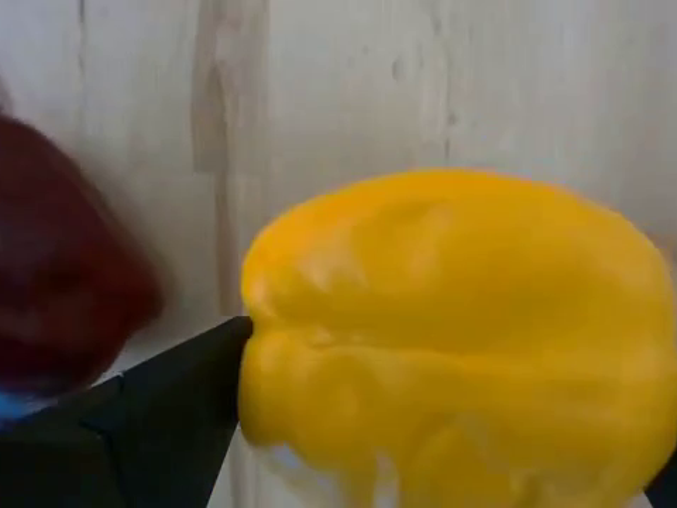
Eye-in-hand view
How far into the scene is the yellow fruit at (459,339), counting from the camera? approx. 0.066 m
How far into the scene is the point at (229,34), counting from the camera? approx. 0.136 m
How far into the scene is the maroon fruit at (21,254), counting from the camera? approx. 0.103 m
